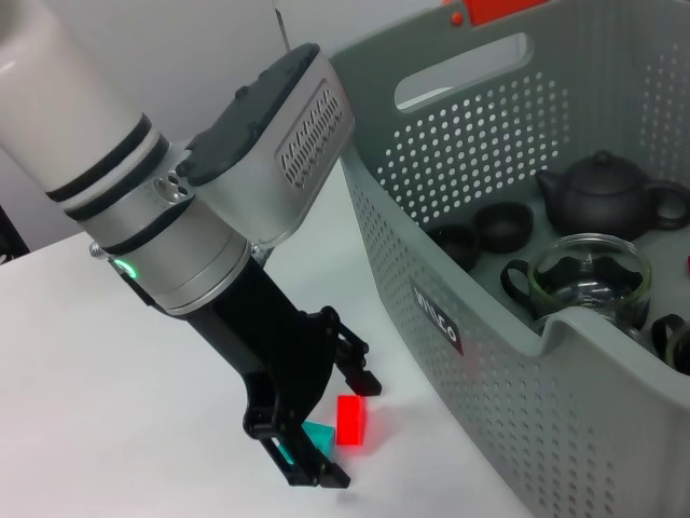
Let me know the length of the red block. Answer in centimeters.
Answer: About 3.1 cm, I think.
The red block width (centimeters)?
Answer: The red block: about 1.8 cm.
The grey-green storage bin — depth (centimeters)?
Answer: I'd estimate 30.9 cm.
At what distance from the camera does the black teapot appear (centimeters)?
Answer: I'd say 48.7 cm.
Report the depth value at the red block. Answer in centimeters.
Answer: It's about 41.2 cm away.
